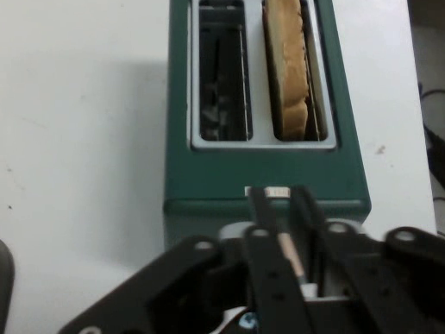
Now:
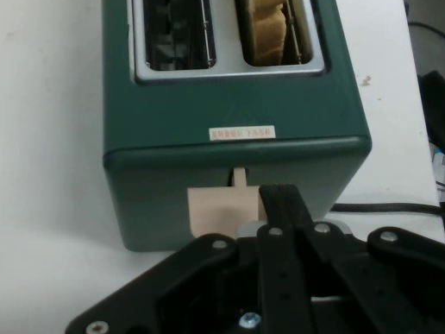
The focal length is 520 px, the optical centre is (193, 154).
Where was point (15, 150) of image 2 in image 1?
[82, 192]
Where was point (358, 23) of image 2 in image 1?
[375, 100]
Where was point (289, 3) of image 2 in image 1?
[312, 92]
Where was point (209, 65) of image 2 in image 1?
[247, 137]
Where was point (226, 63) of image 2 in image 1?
[260, 137]
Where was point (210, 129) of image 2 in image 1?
[246, 187]
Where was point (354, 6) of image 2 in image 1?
[373, 85]
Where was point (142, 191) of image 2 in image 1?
[191, 232]
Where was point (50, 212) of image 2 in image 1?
[107, 246]
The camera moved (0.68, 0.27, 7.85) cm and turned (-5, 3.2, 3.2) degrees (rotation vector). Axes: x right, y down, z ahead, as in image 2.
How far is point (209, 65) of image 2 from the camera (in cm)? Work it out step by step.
Same point in image 1: (247, 137)
Lens distortion: small
Without the rotation = (247, 137) rotated by (5, -3.2, -3.2) degrees = (216, 89)
Shift in y = 89 - 65 = 24 px
Pixels from centre = 89 - 154 = -65 px
Depth = (focal length * move down - pixels from centre * move ahead) / shift = (520 * 0.27 - (-65) * 7.85) / 24 = (140.4 - (-510.25)) / 24 = 650.65 / 24 = 27.1 cm
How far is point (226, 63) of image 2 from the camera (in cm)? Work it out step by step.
Same point in image 1: (260, 137)
Lens distortion: small
Without the rotation = (260, 137) rotated by (5, -3.2, -3.2) degrees = (229, 89)
Shift in y = 89 - 63 = 26 px
Pixels from centre = 89 - 154 = -65 px
Depth = (focal length * move down - pixels from centre * move ahead) / shift = (520 * 0.27 - (-65) * 7.85) / 26 = (140.4 - (-510.25)) / 26 = 650.65 / 26 = 25.0 cm
